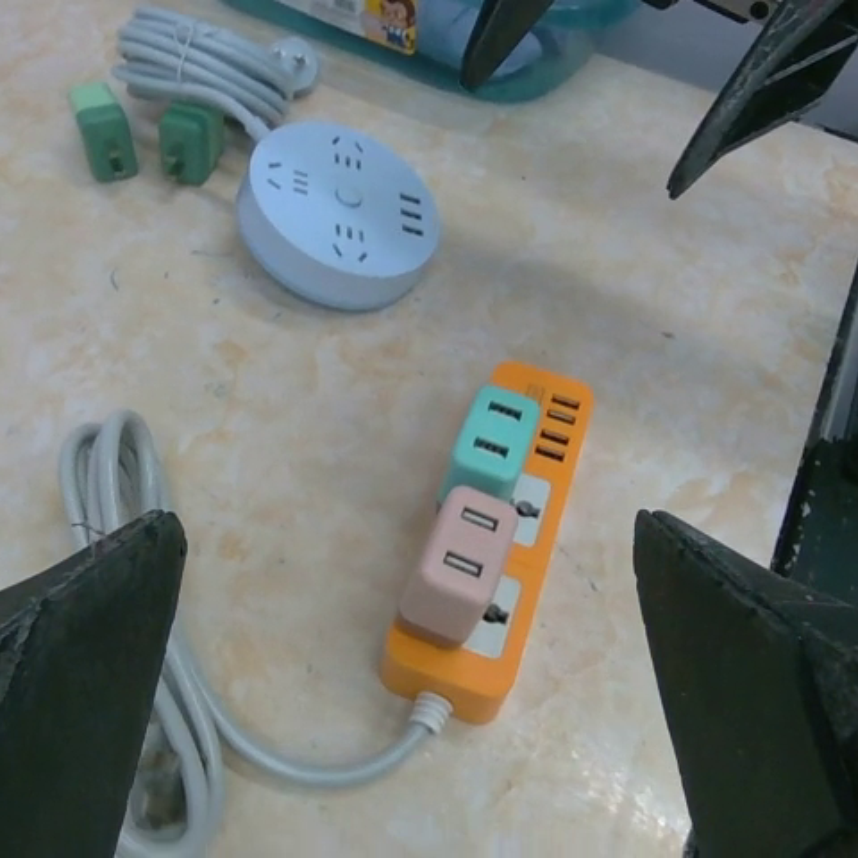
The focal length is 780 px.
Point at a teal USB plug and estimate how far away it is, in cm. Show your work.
Pixel: (496, 437)
Endpoints: (458, 439), (522, 463)
Size in the image = √((522 - 458)² + (463 - 439)²) = 68 px
Physical size ≈ 2.4 cm
Distance from the camera = focal length · physical size / size in the image = 780 · 2.4 / 68 = 27.5 cm
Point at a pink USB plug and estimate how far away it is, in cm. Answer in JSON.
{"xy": [453, 581], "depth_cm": 24.4}
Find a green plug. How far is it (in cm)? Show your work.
Pixel: (95, 108)
Endpoints: (90, 82), (119, 180)
Size in the image = √((119 - 90)² + (180 - 82)²) = 102 px
Physical size ≈ 5.8 cm
Distance from the camera = focal length · physical size / size in the image = 780 · 5.8 / 102 = 44.4 cm
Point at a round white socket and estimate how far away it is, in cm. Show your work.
Pixel: (338, 215)
Endpoints: (241, 183), (433, 252)
Size in the image = √((433 - 241)² + (252 - 183)²) = 204 px
Physical size ≈ 10.5 cm
Distance from the camera = focal length · physical size / size in the image = 780 · 10.5 / 204 = 40.1 cm
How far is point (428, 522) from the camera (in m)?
0.345
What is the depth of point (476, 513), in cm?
26.0
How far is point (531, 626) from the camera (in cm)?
32.0
